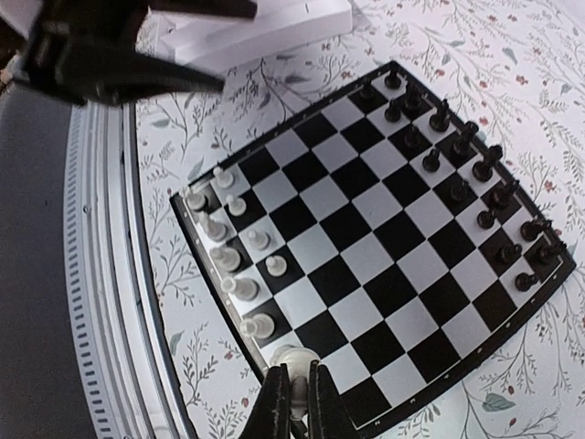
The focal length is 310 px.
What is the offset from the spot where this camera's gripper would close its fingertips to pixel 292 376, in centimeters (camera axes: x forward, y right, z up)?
(0.3, -0.2, -0.2)

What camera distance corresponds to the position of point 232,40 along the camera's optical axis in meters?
0.383

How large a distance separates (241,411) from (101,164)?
34.1 centimetres

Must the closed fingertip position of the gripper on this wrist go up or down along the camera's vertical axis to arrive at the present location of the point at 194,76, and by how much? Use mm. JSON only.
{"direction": "up", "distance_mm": 117}

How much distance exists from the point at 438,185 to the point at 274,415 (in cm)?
23.4

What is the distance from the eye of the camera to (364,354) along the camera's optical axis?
21.5 centimetres

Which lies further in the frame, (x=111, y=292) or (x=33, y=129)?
(x=33, y=129)

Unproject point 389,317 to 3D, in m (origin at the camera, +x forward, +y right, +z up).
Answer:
(0.221, 0.073, -0.076)

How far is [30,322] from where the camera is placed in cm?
30.3

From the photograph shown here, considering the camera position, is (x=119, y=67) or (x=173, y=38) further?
(x=173, y=38)

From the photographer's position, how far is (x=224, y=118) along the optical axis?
336mm

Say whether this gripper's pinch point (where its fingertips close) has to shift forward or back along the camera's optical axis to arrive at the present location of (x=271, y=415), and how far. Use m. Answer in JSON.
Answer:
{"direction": "back", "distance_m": 0.029}

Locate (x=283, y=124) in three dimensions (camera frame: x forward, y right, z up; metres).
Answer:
(0.297, -0.010, 0.091)

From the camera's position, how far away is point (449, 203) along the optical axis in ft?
0.785

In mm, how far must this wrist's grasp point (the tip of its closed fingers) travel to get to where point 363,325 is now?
142

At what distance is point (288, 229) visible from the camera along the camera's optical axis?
0.260 m

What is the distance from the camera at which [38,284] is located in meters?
0.319

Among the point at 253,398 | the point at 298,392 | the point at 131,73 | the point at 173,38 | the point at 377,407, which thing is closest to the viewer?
the point at 298,392

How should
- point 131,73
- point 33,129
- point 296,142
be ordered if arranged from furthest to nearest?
point 33,129
point 296,142
point 131,73

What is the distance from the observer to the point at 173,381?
250 millimetres

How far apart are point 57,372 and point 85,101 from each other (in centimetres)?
33.3

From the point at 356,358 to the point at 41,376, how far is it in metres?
0.392

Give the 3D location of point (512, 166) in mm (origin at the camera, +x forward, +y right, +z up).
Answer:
(253, 215, 50)

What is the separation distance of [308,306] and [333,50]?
11.60 inches

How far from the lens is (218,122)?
337mm

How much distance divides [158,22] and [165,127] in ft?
0.906

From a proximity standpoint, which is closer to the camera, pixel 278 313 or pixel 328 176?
pixel 278 313
